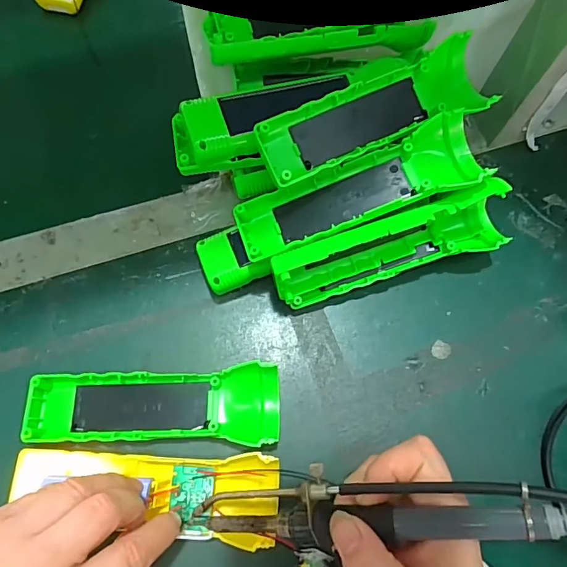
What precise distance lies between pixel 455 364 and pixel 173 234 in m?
0.233

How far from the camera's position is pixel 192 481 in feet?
0.884

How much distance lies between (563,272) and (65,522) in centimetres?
36.6

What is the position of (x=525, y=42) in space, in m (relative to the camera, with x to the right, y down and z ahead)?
(0.168, -0.167, 0.308)

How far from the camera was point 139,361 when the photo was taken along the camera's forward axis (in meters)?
0.317

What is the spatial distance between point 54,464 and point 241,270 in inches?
6.65

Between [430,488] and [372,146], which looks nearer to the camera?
[430,488]

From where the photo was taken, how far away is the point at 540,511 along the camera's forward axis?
189mm

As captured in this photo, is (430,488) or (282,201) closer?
(430,488)

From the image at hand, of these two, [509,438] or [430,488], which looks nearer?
[430,488]

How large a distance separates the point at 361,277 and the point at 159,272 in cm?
15.1

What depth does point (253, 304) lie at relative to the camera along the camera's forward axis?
1.085 feet

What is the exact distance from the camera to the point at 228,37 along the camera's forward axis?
0.959 feet

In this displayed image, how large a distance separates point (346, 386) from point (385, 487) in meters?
0.099

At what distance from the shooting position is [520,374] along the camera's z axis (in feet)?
1.053

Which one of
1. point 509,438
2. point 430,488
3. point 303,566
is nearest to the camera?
point 430,488

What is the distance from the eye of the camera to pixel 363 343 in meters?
0.324

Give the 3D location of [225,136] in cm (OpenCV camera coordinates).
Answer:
(-3.7, -9.3, 28.2)

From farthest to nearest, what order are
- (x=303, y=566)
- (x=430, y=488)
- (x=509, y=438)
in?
(x=509, y=438), (x=303, y=566), (x=430, y=488)

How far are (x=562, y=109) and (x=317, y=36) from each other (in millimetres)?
243

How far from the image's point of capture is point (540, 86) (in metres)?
0.316

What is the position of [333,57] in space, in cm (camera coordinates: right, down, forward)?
(3.8, -17.2, 33.8)

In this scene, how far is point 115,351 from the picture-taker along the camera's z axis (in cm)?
31.8
